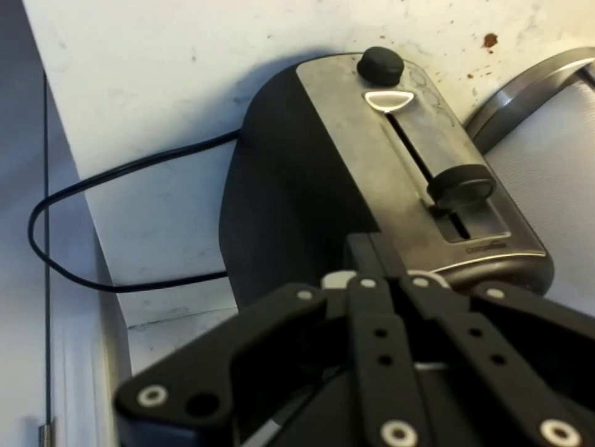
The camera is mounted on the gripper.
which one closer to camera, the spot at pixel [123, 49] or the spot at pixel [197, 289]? The spot at pixel [123, 49].
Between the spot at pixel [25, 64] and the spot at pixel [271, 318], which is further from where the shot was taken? The spot at pixel [25, 64] is the farther one.
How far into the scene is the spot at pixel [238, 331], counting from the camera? That's 10.5 centimetres.
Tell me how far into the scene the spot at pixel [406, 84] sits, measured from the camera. It's roughly 29.0 centimetres from the lens.
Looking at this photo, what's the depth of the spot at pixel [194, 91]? It's about 30.6 centimetres away.
